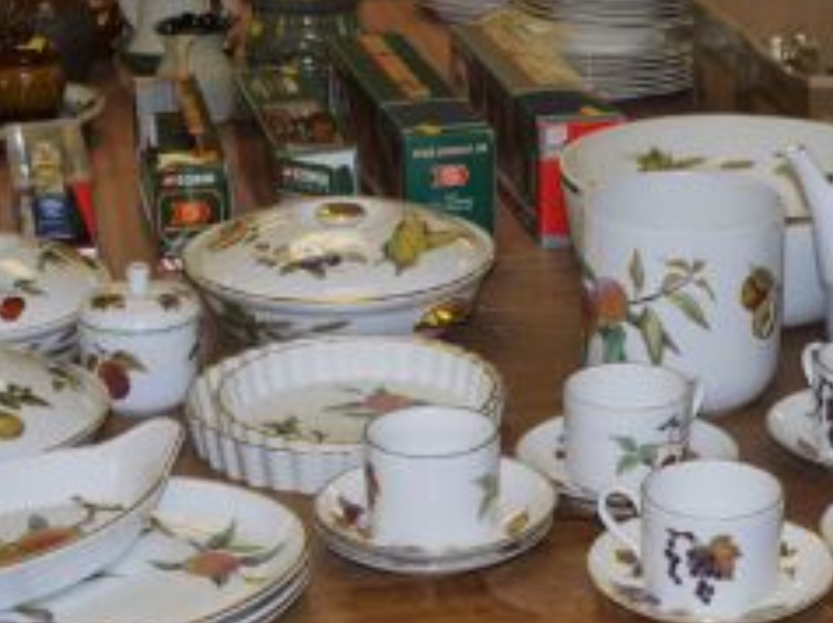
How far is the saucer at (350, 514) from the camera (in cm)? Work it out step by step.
Opposite edges: (314, 523), (557, 505)
True size: about 13.8 cm
Size in pixels = sqrt((557 - 314)^2 + (523 - 505)^2) = 244 px
Focal length: about 2110 px
Depth = focal length * true size / size in pixels = 2110 * 13.8 / 244 = 119.3 cm
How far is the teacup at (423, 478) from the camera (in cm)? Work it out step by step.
Opposite edges: (431, 404), (431, 552)
True size: about 8.2 cm
Size in pixels = 552 - 404 = 148 px
Depth = focal length * true size / size in pixels = 2110 * 8.2 / 148 = 116.9 cm
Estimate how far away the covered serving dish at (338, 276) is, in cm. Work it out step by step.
Opposite edges: (183, 270), (496, 255)
True size: about 21.6 cm
Size in pixels = sqrt((496 - 183)^2 + (270 - 255)^2) = 313 px
Depth = focal length * true size / size in pixels = 2110 * 21.6 / 313 = 145.6 cm
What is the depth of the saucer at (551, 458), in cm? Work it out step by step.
Opposite edges: (515, 451), (739, 456)
True size: about 13.9 cm
Size in pixels = sqrt((739 - 515)^2 + (456 - 451)^2) = 224 px
Depth = focal length * true size / size in pixels = 2110 * 13.9 / 224 = 130.9 cm
